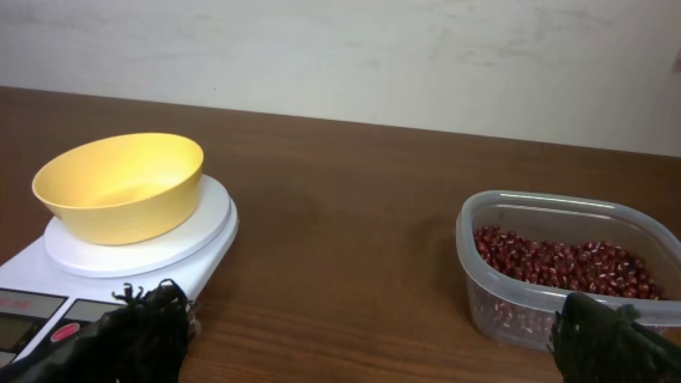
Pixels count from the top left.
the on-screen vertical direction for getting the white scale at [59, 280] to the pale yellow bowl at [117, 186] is up
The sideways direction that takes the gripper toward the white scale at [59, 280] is left.
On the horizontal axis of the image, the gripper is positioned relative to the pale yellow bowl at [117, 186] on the right.
